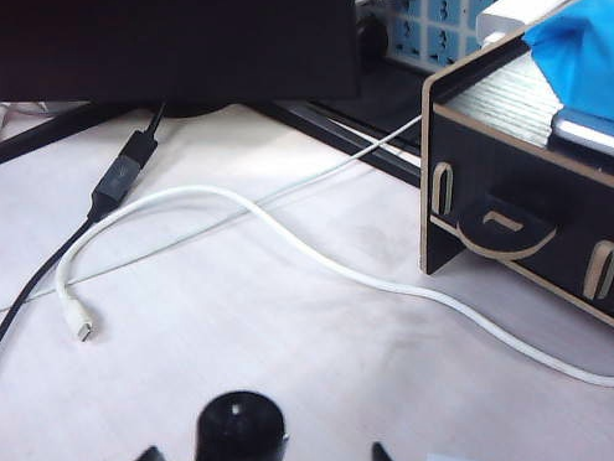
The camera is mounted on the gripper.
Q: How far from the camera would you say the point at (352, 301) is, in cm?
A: 31.4 centimetres
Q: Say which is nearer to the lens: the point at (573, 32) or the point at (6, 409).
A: The point at (573, 32)
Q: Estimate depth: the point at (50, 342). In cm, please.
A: 32.0 centimetres
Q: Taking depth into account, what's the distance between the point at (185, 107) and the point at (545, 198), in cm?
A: 35.8 centimetres
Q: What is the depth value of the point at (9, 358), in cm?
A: 31.5 centimetres
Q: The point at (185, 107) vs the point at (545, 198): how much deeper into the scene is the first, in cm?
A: 27.8 centimetres
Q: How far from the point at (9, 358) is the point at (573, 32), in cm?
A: 31.6 centimetres
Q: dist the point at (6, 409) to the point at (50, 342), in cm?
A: 4.2 centimetres
